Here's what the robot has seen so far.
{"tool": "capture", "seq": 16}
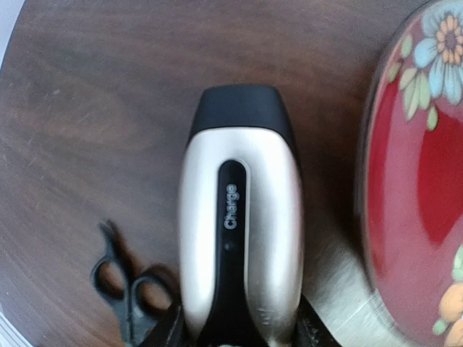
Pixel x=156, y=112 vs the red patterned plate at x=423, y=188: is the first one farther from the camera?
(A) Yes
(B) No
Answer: (A)
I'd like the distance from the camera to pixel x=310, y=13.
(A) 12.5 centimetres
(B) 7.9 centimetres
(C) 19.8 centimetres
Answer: (B)
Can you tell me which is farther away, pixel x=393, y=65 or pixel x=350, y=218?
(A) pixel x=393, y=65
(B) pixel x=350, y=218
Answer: (B)
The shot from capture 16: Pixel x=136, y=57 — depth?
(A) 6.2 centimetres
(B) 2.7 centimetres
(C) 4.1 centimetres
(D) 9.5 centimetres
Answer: (D)
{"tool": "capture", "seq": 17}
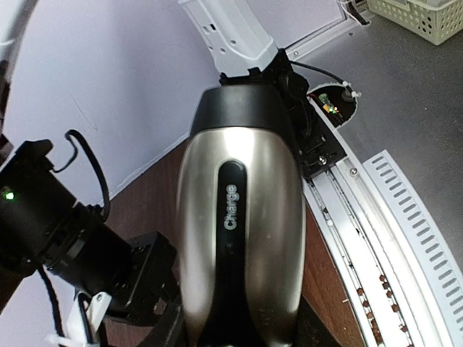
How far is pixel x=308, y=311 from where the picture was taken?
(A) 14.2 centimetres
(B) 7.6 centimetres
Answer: (B)
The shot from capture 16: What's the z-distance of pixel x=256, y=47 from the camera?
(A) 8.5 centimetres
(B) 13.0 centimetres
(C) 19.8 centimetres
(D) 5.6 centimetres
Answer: (A)
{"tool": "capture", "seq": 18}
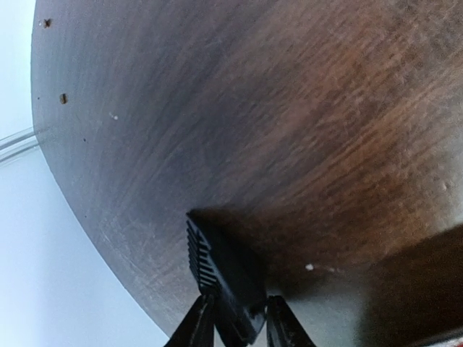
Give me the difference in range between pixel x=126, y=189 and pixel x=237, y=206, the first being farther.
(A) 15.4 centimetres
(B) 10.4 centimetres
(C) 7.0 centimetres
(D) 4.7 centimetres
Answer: (D)
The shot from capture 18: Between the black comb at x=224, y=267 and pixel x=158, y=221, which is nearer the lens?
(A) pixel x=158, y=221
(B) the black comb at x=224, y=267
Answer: (B)
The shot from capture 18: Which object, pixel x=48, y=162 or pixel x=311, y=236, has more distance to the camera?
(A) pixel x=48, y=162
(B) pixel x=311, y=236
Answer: (A)
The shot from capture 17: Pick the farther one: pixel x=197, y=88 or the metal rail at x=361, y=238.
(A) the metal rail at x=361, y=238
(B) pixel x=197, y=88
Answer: (B)
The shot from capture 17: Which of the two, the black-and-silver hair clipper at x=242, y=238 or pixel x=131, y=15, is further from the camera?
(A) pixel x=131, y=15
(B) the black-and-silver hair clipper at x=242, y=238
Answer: (A)
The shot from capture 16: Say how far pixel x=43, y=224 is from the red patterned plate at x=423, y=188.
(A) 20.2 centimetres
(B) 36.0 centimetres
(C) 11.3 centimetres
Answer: (A)
